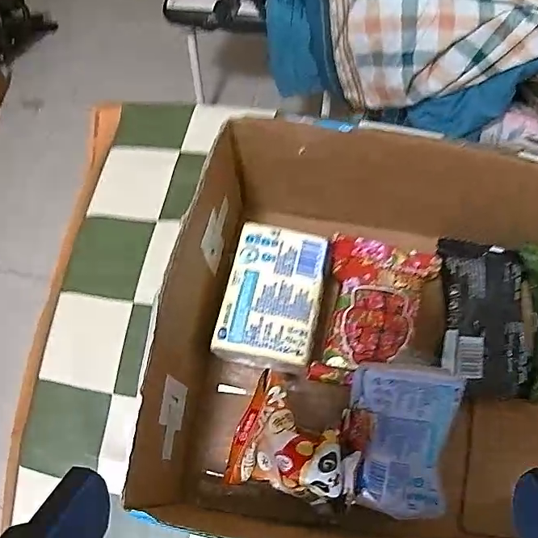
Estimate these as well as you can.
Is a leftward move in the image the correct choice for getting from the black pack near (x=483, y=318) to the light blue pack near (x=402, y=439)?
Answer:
yes
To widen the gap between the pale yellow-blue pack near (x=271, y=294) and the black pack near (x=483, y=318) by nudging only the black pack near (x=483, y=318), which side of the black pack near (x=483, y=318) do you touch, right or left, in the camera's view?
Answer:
left
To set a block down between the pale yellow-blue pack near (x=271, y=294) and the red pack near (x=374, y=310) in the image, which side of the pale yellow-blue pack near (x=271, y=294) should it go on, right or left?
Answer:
right
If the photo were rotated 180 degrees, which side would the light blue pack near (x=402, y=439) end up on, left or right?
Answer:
left
